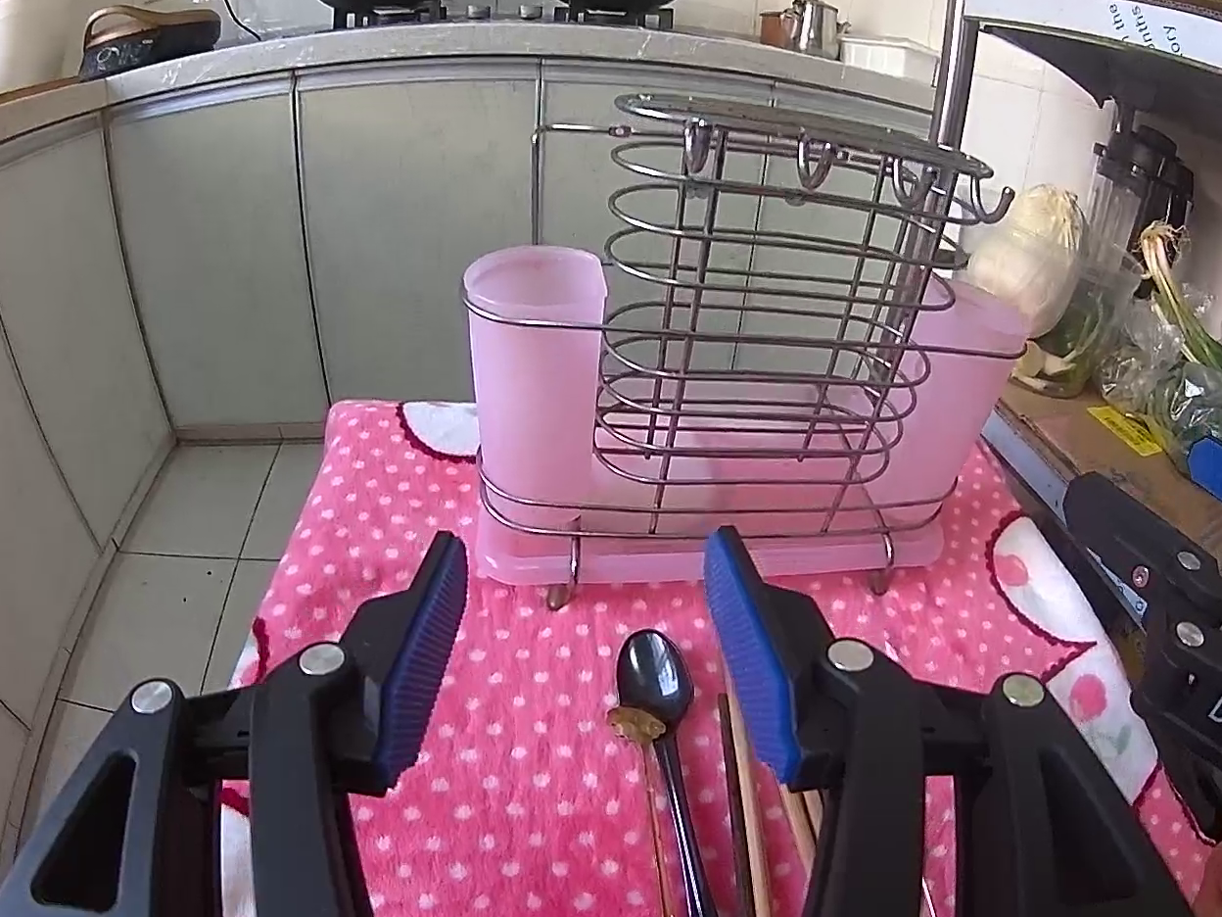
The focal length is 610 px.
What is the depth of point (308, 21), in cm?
113.6
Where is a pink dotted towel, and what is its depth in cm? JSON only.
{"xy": [510, 866], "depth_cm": 18.2}
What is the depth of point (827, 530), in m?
0.299
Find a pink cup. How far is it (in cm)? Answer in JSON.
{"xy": [538, 375], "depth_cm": 24.2}
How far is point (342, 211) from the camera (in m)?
0.897
